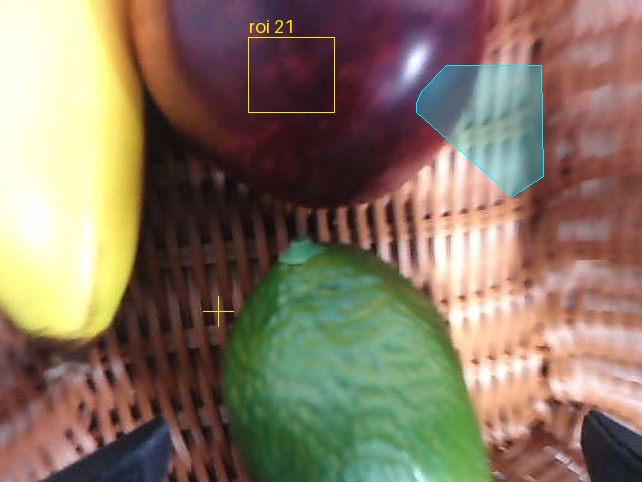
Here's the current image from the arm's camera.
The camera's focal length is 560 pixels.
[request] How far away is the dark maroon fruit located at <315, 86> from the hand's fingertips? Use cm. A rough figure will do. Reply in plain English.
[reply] The distance separating the dark maroon fruit located at <315, 86> from the fingertips is 7 centimetres.
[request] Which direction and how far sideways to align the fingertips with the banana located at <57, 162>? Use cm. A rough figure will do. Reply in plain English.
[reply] Seen from the wrist camera, the banana located at <57, 162> is offset from the fingertips by 6 centimetres left.
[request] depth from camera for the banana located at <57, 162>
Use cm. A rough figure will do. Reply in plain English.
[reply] The banana located at <57, 162> appears at a camera distance of 10 centimetres.
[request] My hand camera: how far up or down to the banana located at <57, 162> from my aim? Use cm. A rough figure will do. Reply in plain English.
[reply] Relative to where the jaws point in the wrist view, the banana located at <57, 162> is 6 centimetres up.
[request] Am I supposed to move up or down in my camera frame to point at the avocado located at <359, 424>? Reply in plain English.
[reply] Pointing the TCP at the avocado located at <359, 424> means moving it in the image up.
